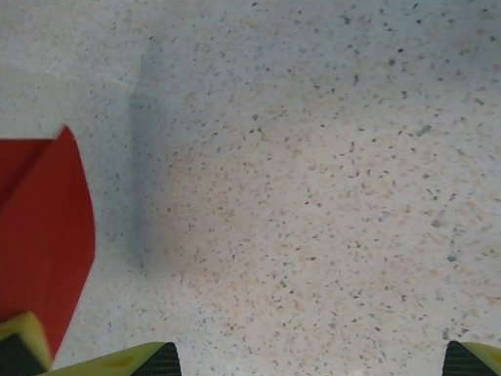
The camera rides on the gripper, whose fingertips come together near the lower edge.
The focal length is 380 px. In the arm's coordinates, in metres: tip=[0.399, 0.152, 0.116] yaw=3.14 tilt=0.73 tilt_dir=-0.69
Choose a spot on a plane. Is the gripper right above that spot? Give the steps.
Plane: pixel (41, 230)
Spot straight below the gripper: (440, 288)
Gap right in the image ≈ -0.234 m
Gap up in the image ≈ 0.027 m
Image right, in the arm's axes = (cos(yaw), sin(yaw)) = (cos(3.14), sin(3.14)) = (-1.000, 0.002)
Image up, in the arm's axes = (-sin(yaw), cos(yaw)) = (-0.002, -1.000)
Move = gap right × image right + gap up × image up = -0.234 × (-1.000, 0.002) + 0.027 × (-0.002, -1.000) = (0.234, -0.027) m
New position = tip + move = (0.399, 0.152) + (0.234, -0.027) = (0.633, 0.125) m
Length of the move = √(0.234² + (-0.027)²) = 0.236 m
Lined up (within 0.02 m)? 0.236 ≥ 0.02, so no
